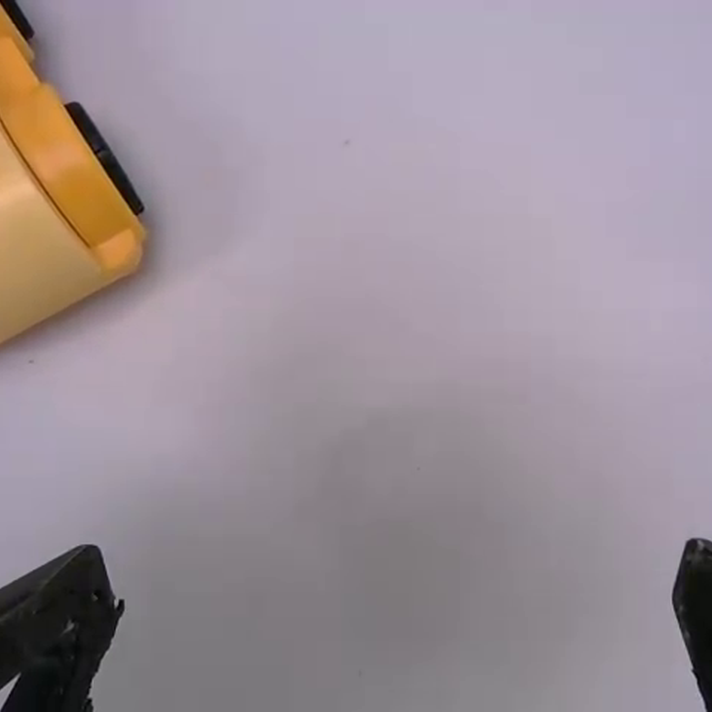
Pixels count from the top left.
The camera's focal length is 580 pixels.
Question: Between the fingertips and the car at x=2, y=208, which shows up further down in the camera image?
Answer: The fingertips.

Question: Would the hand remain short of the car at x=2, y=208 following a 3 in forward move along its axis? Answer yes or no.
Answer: No.

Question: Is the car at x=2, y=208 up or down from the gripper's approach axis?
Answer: Up.

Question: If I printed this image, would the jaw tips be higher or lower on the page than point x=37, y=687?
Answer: Higher.

